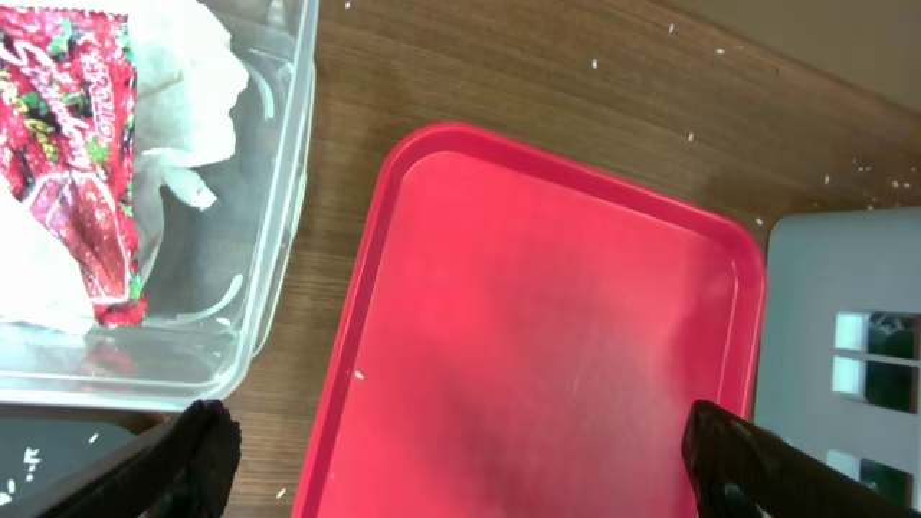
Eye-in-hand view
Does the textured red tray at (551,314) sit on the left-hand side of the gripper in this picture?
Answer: Nope
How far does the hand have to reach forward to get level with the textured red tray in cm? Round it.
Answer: 19
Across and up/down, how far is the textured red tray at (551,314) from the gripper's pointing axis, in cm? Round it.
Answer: 6 right, then 10 down
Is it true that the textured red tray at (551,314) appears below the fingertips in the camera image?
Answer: Nope
